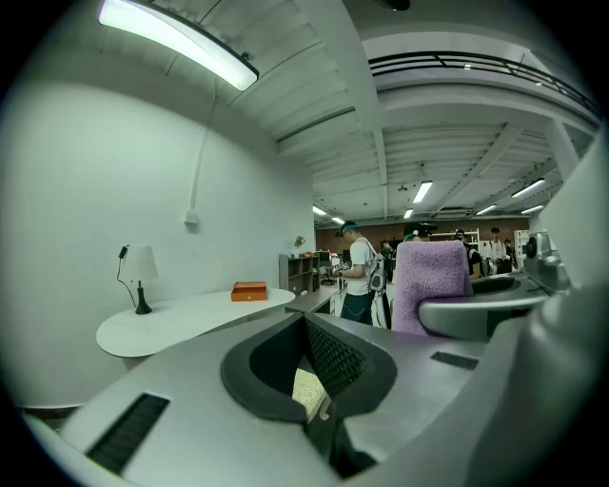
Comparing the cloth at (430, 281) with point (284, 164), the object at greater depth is point (284, 164).
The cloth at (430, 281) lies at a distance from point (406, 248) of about 3.9 centimetres.
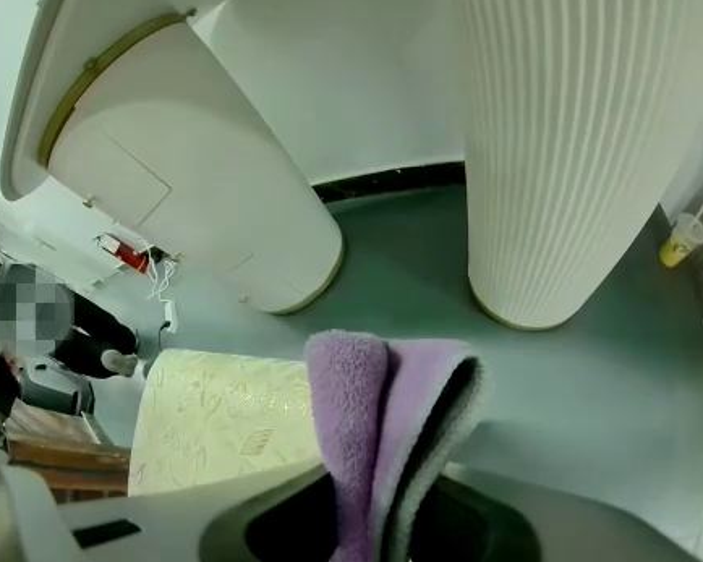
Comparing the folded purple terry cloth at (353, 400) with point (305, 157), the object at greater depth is point (305, 157).
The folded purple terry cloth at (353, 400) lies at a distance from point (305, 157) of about 94.0 centimetres.
